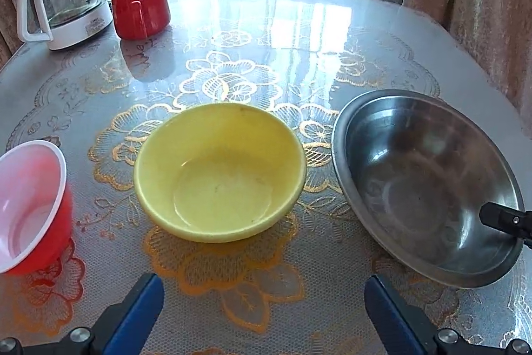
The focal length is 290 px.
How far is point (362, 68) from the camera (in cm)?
32.9
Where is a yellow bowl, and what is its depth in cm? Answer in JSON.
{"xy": [218, 174], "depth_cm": 22.3}
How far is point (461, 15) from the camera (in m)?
0.537
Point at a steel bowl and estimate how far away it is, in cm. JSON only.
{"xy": [417, 170], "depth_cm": 23.0}
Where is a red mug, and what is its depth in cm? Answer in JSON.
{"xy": [140, 8], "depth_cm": 30.4}
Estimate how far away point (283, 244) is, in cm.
19.8
